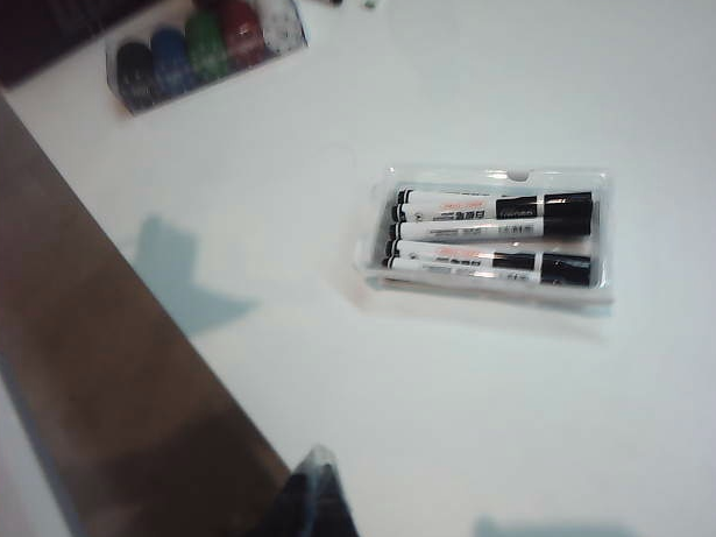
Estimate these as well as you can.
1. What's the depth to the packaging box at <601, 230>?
36.8 cm
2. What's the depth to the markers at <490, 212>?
38.6 cm
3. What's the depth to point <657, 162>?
39.9 cm
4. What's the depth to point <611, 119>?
42.7 cm
